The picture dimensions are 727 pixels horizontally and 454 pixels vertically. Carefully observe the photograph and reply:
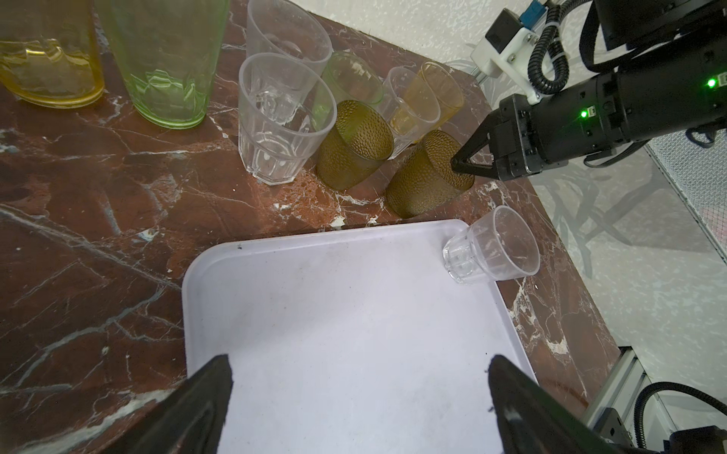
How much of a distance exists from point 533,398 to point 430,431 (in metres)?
0.24

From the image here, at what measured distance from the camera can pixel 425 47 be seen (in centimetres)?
62.1

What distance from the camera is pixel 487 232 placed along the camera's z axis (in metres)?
0.30

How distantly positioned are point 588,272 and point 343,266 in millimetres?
643

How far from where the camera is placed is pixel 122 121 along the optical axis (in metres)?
0.23

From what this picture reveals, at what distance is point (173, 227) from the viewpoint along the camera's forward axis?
21.7cm

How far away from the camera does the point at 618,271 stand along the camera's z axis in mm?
559

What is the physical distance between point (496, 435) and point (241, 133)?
41.1 centimetres

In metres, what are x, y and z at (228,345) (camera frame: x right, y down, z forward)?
(-0.105, 0.088, 0.201)

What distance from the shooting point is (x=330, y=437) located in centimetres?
21.2

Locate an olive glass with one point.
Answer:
[427, 176]

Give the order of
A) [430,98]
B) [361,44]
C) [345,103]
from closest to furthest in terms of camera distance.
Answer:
[345,103], [430,98], [361,44]

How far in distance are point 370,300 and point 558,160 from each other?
0.22 metres

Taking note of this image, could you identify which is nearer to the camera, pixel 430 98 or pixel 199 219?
pixel 199 219

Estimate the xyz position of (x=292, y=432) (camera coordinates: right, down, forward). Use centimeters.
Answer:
(-5.5, 15.2, 20.0)

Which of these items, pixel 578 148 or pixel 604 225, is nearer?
pixel 578 148

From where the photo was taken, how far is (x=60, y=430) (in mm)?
149

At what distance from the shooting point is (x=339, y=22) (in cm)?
50.2
